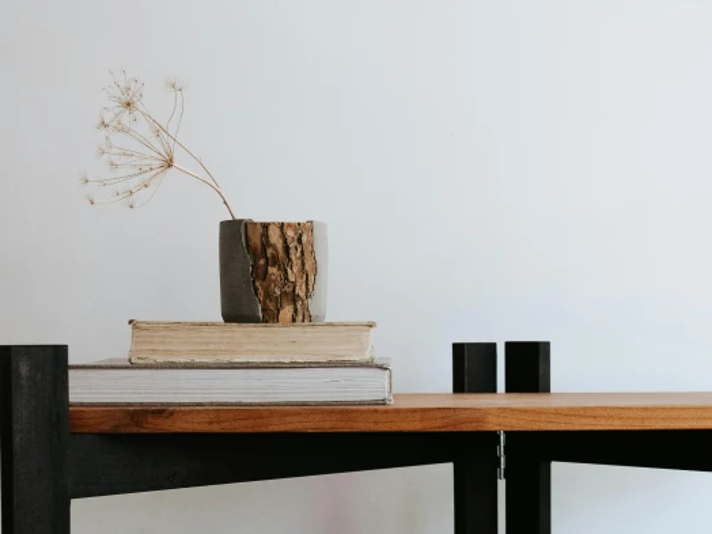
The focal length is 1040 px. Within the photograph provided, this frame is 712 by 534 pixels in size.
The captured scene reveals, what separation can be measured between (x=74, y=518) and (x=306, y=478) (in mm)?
302

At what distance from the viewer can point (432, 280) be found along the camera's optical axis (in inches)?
55.9

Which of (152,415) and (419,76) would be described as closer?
(152,415)

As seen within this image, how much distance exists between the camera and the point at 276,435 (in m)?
0.82

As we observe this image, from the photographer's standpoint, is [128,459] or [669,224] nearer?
[128,459]

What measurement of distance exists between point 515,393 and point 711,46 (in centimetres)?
63

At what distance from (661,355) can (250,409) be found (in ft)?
2.81

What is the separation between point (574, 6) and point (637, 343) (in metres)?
0.49

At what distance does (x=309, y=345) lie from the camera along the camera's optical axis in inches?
32.7

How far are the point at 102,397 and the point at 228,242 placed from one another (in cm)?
21

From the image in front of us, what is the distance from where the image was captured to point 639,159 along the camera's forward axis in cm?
146

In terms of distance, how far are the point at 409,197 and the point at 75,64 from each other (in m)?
0.48

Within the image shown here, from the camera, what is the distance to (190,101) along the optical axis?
1.38 meters

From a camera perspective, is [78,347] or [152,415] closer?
[152,415]

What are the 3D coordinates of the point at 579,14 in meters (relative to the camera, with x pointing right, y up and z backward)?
(0.32, 0.36, -1.47)

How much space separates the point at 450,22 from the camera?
1.44 m

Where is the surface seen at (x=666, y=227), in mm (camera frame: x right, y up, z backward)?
(438, 56, -1462)

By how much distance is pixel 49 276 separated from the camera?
1345 mm

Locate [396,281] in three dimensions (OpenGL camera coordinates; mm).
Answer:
(55, -20, -1415)

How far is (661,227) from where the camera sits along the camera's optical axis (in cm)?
146

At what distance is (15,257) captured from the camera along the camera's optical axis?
4.40 ft
